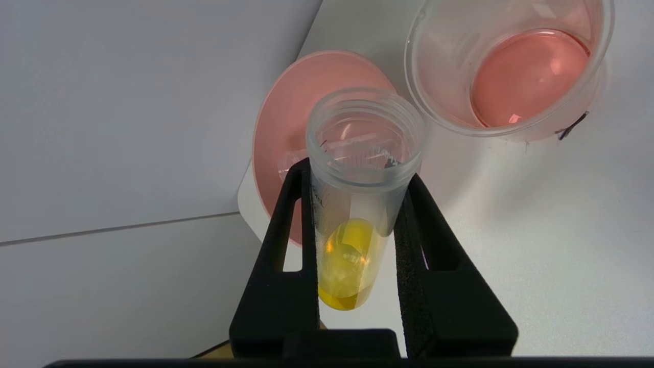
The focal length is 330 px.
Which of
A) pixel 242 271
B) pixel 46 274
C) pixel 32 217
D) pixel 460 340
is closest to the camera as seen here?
pixel 460 340

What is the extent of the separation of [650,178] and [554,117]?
6.0 cm

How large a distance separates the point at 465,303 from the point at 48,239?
35.5 centimetres

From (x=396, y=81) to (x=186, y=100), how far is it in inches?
7.47

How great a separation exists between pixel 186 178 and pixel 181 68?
124 millimetres

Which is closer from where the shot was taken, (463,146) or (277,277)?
(277,277)

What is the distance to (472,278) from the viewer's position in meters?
0.076

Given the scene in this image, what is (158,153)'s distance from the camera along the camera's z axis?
316 millimetres

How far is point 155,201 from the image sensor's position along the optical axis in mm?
346

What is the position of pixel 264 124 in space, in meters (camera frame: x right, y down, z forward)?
(-0.052, -0.050, 0.291)

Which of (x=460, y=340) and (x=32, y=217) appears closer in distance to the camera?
(x=460, y=340)

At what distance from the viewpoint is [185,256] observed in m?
0.438

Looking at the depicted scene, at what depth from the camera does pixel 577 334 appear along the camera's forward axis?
0.213 metres

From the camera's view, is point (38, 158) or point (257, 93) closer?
point (38, 158)

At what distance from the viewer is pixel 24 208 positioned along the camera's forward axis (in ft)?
0.865

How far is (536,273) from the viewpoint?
0.743 ft

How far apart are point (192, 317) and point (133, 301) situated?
6.05 inches

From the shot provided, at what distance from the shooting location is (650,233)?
18.9 cm

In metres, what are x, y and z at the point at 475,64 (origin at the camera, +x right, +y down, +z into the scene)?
(0.111, -0.085, 0.238)

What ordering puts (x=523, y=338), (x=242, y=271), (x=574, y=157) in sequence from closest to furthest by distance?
(x=574, y=157) → (x=523, y=338) → (x=242, y=271)

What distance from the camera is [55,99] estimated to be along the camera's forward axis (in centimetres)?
23.4

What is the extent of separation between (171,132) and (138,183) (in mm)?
62

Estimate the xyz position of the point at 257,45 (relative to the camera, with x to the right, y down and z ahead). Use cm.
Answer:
(-6.4, -13.0, 31.5)
